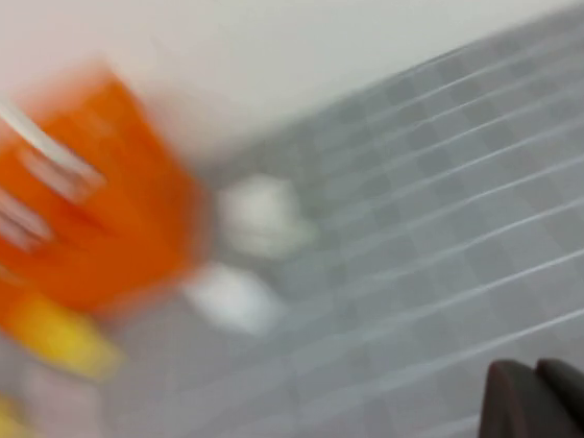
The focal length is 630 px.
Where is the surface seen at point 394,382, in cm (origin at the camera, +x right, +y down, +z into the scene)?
(5.8, 9.2, 35.8)

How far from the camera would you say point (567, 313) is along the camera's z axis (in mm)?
345

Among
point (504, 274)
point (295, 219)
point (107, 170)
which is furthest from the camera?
point (295, 219)

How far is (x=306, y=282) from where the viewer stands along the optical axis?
457 mm

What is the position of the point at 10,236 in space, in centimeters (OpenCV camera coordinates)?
(-22.4, 1.4, 50.3)

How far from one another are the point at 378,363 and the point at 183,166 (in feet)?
1.23

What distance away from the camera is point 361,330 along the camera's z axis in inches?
15.68

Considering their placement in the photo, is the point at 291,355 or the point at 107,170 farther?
the point at 107,170

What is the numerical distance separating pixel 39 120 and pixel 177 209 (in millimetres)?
142

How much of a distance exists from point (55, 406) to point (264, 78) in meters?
0.36

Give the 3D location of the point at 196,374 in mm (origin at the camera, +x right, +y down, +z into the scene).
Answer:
(-67, 109, 438)

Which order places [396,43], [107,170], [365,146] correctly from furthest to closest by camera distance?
[396,43] → [365,146] → [107,170]

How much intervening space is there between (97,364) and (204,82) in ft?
0.96

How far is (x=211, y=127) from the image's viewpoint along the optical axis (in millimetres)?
665

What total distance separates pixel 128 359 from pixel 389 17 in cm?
39.4

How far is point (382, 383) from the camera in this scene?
0.36 m

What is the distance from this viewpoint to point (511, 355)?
340 millimetres

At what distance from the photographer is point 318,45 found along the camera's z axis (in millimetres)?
624

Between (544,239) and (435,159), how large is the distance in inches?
5.27

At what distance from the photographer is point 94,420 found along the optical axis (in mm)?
454

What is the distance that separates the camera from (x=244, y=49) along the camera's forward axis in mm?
619

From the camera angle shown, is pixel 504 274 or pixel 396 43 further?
pixel 396 43

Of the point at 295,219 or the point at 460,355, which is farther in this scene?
the point at 295,219
